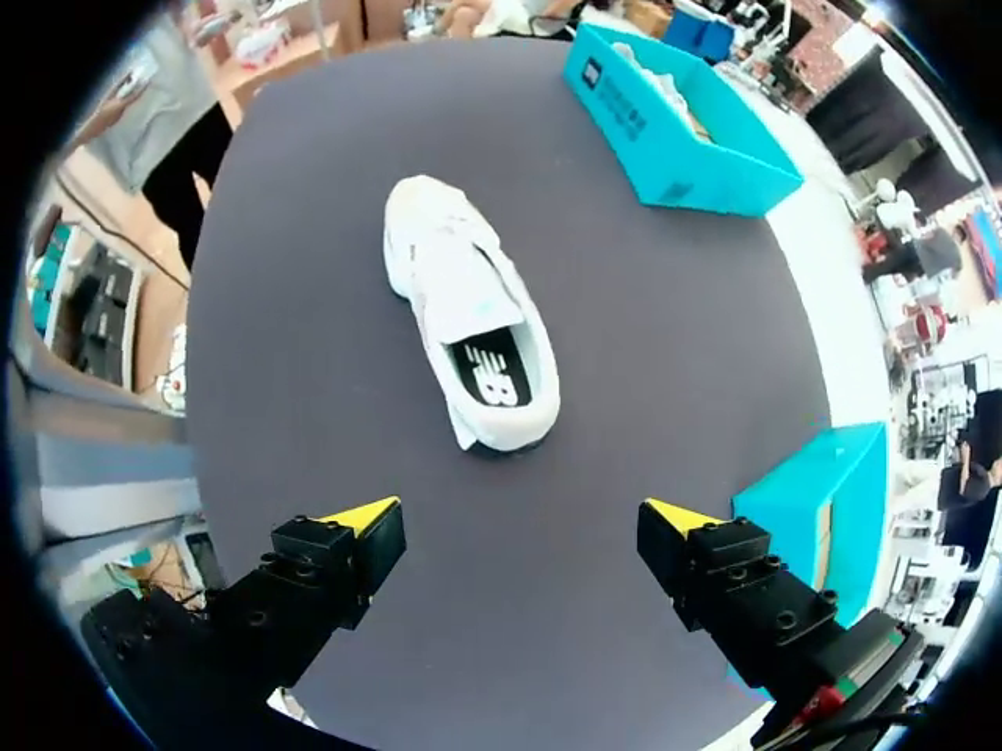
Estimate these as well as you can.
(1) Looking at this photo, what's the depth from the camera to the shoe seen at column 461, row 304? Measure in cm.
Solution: 23.2 cm
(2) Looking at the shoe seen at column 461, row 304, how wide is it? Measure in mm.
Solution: 87 mm
